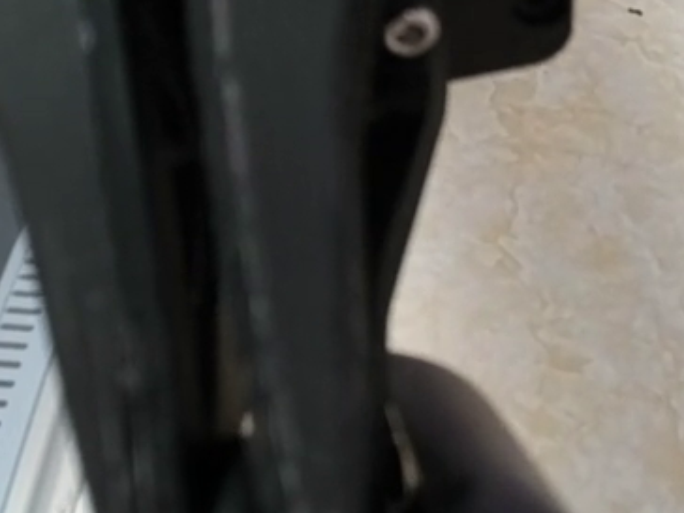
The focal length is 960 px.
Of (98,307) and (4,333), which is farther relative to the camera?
(4,333)

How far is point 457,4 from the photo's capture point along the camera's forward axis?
4.65 inches

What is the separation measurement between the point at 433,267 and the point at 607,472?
13.3 cm

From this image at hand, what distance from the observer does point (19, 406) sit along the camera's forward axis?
16.10 inches

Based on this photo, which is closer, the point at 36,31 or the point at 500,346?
the point at 36,31

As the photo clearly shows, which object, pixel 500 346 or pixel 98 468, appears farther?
pixel 500 346

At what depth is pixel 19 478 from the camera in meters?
0.38

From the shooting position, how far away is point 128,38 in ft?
0.23

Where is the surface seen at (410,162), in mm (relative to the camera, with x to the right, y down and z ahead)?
(8, -10, 107)

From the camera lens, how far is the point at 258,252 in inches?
2.56

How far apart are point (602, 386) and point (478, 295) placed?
7.4cm

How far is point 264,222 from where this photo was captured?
0.07 m

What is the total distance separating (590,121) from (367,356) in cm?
51.1

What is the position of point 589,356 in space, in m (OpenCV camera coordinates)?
(0.112, 0.046, 0.432)

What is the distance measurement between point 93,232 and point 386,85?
0.05m

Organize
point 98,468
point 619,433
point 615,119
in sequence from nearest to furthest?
1. point 98,468
2. point 619,433
3. point 615,119

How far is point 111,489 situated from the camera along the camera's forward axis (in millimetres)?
62

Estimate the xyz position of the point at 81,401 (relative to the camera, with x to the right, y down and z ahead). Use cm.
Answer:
(-1.8, 1.0, 6.4)

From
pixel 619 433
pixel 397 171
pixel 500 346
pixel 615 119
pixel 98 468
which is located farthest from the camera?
pixel 615 119

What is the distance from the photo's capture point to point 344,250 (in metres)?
0.07

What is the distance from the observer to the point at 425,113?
0.11 m

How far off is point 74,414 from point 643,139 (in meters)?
0.52

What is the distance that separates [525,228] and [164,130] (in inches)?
16.85
